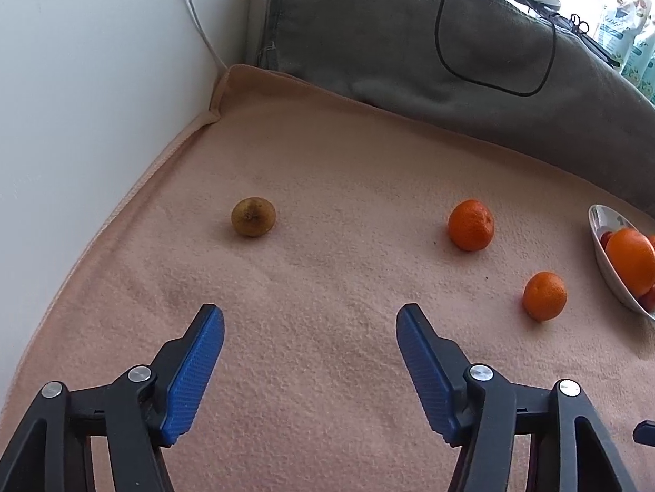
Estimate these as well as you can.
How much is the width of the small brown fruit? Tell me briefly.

I'd put it at 3.0 cm.

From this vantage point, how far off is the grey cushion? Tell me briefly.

30.9 cm, roughly.

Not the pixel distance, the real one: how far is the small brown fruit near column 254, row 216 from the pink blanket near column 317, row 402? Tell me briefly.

Somewhere around 12.0 cm.

